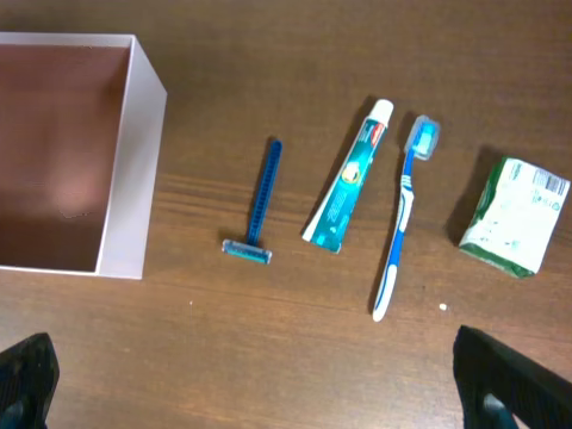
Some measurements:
Q: Suppose this picture is shown in an ordinary, unmirrored preview. Does the green packet @ (508, 236) appear on the right or left side of the toothpaste tube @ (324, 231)?
A: right
Q: If only the toothpaste tube can be moved, which way, right or left, should it go in the camera image to line up with the gripper?
A: left
